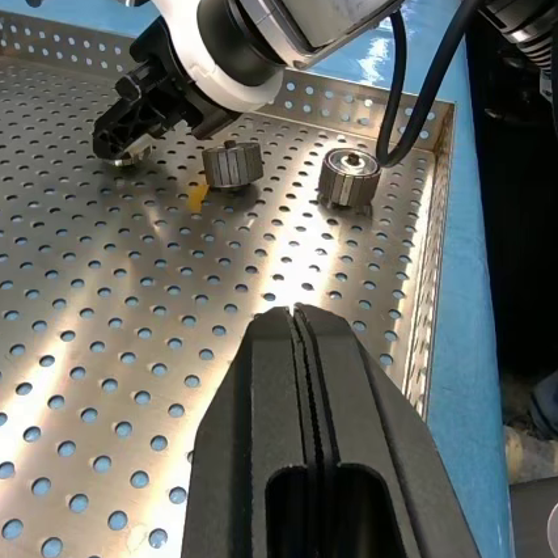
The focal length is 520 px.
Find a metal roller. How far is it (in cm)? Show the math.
Position in the image: (350, 174)
Edges: (321, 171), (377, 185)
Apparent size = √((377 - 321)² + (185 - 171)²) = 58 px
Real size ≈ 3.2 cm
Depth = focal length × real size / apparent size = 520 × 3.2 / 58 = 28.7 cm
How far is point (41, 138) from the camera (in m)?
0.34
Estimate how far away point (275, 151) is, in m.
0.35
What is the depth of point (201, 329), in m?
0.22
